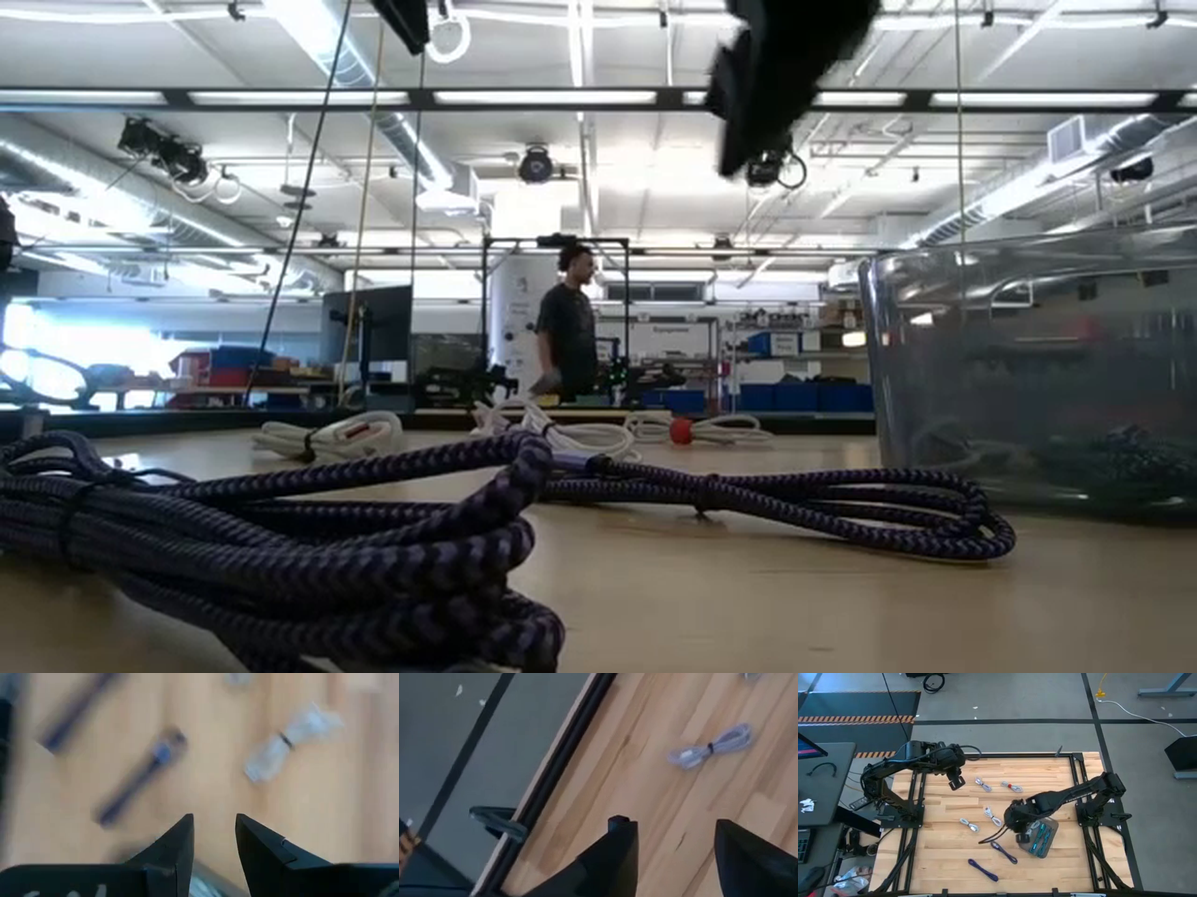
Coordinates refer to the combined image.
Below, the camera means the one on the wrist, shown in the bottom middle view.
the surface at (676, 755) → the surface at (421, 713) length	2.01 m
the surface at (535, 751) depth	1.70 m
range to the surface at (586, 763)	0.50 m
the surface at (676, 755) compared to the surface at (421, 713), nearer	the surface at (676, 755)
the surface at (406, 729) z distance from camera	2.11 m
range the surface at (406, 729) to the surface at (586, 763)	1.96 m
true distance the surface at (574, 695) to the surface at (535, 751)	0.33 m
